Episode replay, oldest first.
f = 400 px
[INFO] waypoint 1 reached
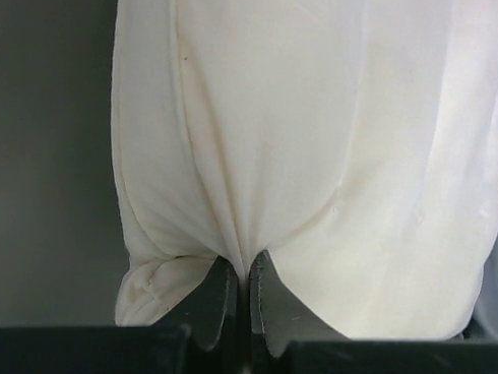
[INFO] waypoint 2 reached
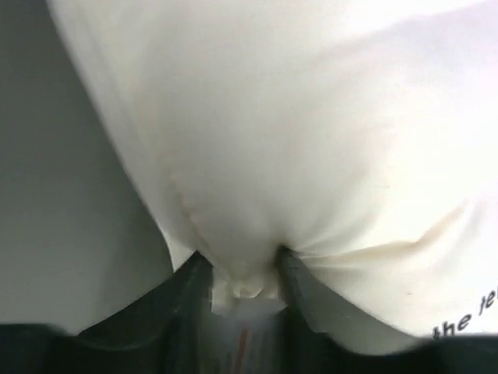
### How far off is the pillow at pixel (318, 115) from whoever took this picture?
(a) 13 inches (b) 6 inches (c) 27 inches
(b)

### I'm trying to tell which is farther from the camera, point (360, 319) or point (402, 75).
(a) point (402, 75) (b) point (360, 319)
(a)

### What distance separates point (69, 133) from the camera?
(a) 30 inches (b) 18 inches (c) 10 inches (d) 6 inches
(d)

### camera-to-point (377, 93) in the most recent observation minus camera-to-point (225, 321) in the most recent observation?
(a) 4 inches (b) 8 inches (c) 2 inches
(c)

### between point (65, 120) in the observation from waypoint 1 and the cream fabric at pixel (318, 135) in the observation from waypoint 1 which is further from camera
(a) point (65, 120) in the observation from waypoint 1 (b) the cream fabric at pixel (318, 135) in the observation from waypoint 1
(a)

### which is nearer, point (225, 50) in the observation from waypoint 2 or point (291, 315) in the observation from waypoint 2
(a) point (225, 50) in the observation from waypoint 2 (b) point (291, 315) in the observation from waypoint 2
(b)

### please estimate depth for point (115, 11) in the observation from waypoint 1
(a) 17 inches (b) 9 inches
(b)

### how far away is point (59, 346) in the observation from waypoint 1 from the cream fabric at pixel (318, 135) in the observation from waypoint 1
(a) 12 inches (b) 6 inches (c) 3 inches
(b)

